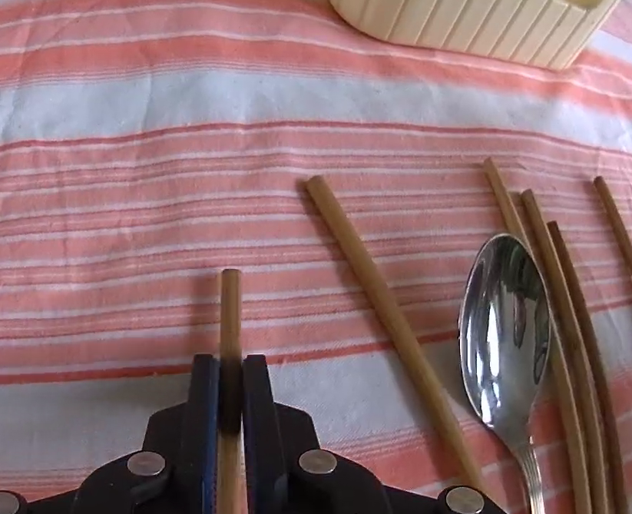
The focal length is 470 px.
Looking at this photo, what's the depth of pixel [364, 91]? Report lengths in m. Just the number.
0.184
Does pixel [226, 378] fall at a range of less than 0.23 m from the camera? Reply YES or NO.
YES.
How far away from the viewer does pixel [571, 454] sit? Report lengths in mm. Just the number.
144
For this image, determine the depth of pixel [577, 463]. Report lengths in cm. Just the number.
14.2
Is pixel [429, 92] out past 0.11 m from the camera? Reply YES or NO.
YES.
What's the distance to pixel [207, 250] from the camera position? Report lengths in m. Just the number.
0.139
